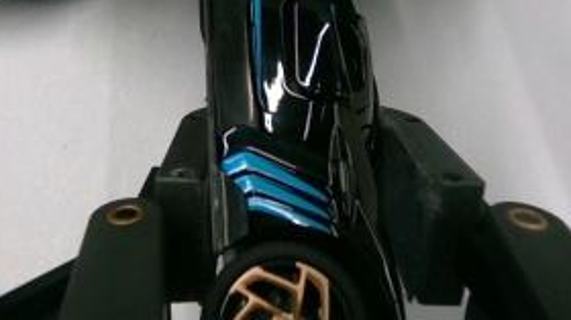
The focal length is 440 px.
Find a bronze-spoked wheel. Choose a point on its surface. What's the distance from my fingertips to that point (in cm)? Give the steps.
Where the fingertips would meet: pixel (289, 133), depth ≈ 11.2 cm
Bronze-spoked wheel: pixel (282, 304), depth ≈ 6.3 cm
Ahead = object depth − fingertip depth = 6.3 − 11.2 = -4.9 cm
Right of the fingertips ≈ -0.5 cm
Down from the fingertips ≈ 2.2 cm
Total distance = √(ahead² + right² + down²) = √((-4.9)² + (-0.5)² + 2.2²) = 5.4 cm
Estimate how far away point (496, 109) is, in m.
0.139
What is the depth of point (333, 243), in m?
0.067
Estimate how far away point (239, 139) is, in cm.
7.4
